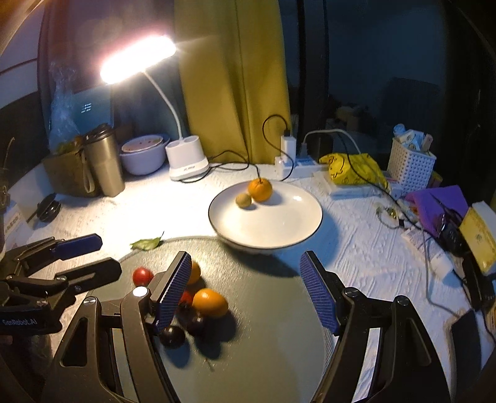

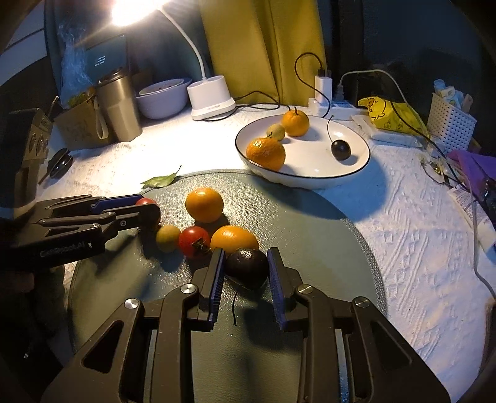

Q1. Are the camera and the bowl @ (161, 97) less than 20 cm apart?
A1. no

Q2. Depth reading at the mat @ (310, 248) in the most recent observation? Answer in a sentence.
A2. I'd say 15 cm.

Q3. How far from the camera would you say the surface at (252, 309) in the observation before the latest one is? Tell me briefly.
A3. About 19 cm from the camera.

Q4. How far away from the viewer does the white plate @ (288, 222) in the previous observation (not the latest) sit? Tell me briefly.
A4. 29 cm.

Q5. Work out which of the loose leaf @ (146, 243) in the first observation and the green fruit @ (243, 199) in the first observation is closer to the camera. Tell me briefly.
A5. The loose leaf.

